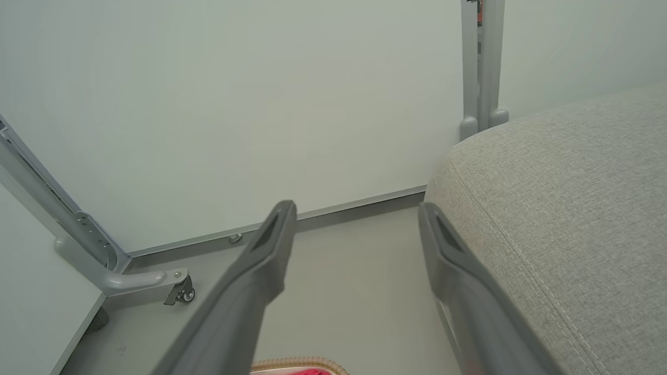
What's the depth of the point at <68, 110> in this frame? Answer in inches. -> About 24.6 in from the camera.
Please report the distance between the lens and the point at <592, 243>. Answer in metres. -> Approximately 0.224 m.
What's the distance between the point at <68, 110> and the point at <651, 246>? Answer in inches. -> Close to 35.7 in.
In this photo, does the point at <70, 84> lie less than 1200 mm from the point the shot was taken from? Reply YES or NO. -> YES.
